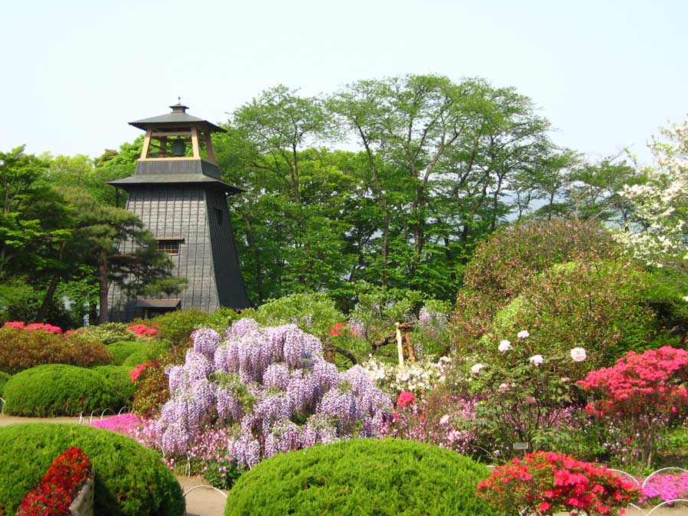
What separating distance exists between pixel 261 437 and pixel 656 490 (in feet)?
15.2

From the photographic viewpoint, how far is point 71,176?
4105 centimetres

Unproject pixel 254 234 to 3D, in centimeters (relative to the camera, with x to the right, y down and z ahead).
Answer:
(-416, -111, 3688)

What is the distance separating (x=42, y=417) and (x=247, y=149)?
23.3m

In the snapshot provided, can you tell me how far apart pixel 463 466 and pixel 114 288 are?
26655 millimetres

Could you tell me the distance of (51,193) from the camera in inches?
1124

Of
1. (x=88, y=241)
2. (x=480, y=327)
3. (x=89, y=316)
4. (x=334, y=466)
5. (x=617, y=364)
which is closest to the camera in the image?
(x=334, y=466)

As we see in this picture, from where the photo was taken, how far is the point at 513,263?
1614 cm

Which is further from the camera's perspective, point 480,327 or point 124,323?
point 124,323

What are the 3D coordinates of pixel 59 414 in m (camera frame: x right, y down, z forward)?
(-5.27, 2.89, 14.61)

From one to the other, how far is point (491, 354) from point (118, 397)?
23.7 feet

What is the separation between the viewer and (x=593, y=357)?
1201 centimetres

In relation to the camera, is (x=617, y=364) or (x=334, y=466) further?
(x=617, y=364)

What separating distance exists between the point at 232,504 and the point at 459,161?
32226 mm

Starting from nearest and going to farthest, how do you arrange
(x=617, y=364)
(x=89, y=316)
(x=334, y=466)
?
1. (x=334, y=466)
2. (x=617, y=364)
3. (x=89, y=316)

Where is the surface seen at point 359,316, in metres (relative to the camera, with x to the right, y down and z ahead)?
(0.32, 1.21, 16.40)

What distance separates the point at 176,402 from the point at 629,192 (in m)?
8.98

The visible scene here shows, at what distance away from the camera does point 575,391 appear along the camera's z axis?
39.8 feet

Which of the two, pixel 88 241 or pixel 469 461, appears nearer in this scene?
pixel 469 461

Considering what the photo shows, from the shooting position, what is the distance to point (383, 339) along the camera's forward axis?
15.5 m

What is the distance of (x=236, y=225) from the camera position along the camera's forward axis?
38.4m

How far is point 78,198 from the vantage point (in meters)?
30.1

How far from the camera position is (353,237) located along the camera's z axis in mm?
41696
